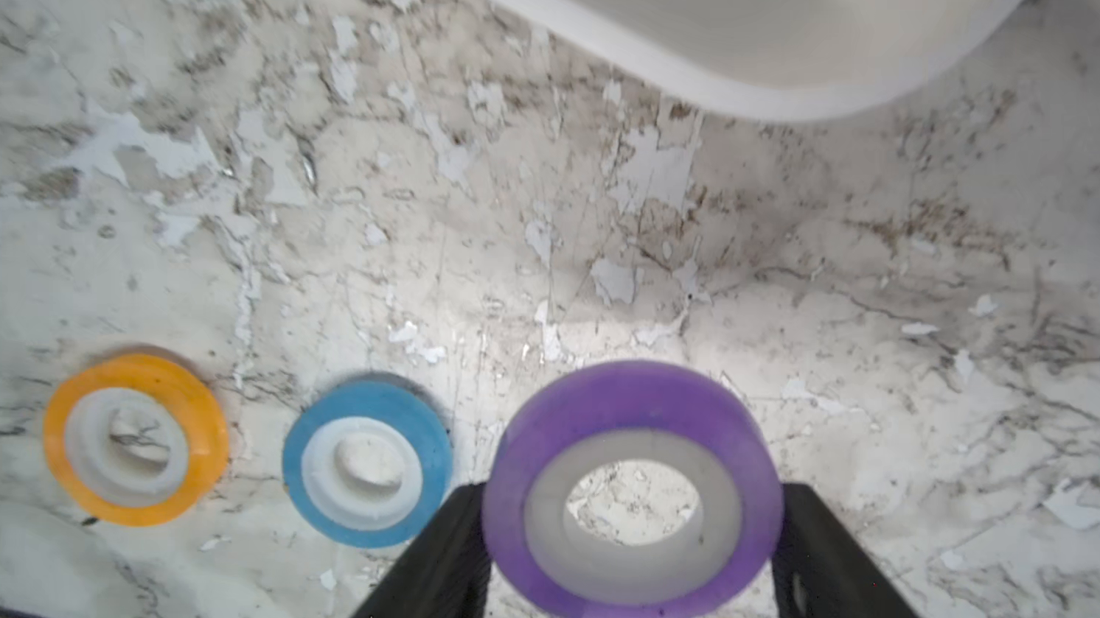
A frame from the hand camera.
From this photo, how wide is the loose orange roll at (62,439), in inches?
~2.2 inches.

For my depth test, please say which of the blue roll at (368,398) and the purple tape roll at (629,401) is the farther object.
The blue roll.

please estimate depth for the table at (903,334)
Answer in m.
~0.165 metres.

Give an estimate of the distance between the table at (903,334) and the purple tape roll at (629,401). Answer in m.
~0.127 metres.

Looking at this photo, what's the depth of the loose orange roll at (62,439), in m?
~0.160 metres.

